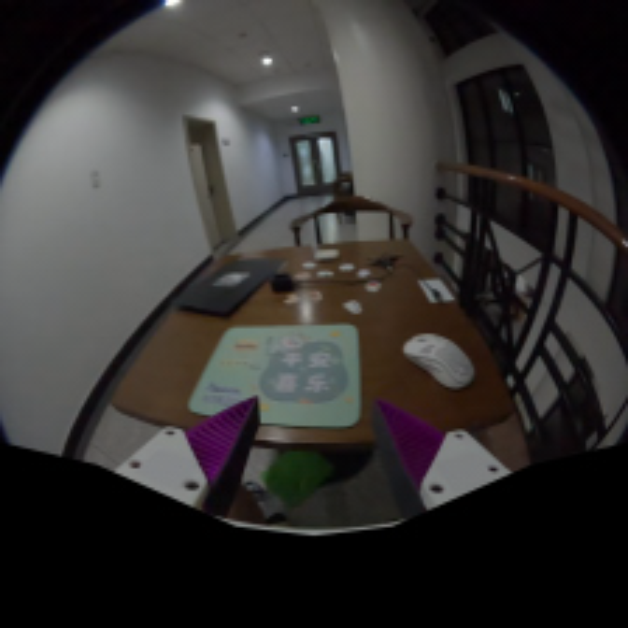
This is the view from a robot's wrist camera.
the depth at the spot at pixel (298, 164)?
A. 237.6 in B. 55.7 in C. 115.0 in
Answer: A
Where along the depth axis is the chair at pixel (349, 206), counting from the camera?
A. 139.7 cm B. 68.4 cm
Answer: A
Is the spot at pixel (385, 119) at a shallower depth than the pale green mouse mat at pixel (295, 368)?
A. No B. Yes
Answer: A
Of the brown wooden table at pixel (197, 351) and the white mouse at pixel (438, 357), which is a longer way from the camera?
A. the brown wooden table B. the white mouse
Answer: A
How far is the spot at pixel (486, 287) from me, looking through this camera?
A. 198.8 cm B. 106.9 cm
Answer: B
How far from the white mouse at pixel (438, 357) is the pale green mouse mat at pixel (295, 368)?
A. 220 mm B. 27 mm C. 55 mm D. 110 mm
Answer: A
